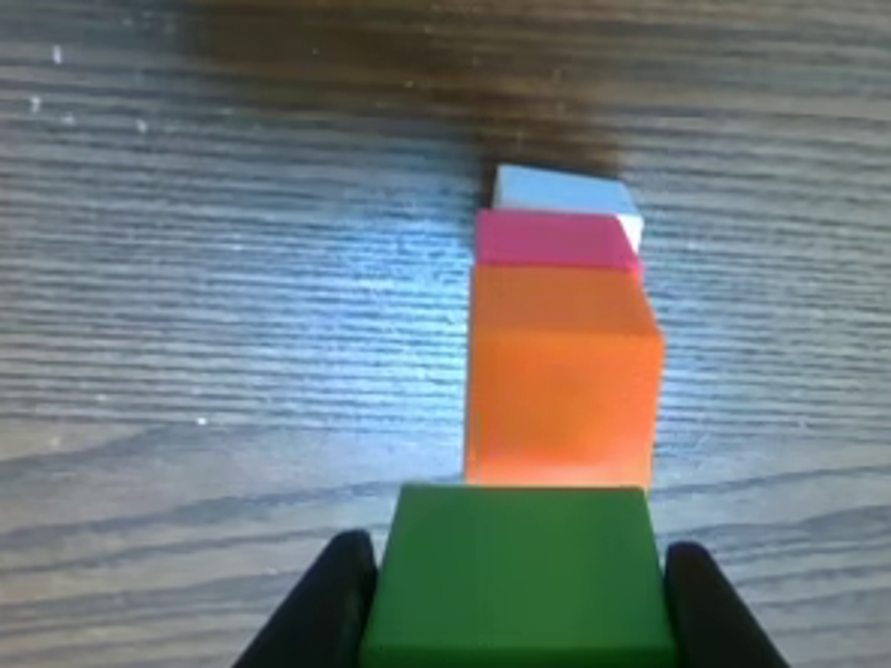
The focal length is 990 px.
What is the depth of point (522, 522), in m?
0.095
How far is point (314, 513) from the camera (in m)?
0.223
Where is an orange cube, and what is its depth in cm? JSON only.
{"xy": [567, 341], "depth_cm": 12.3}
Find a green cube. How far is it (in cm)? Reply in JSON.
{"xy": [519, 654], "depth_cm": 7.7}
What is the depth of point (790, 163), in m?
0.201
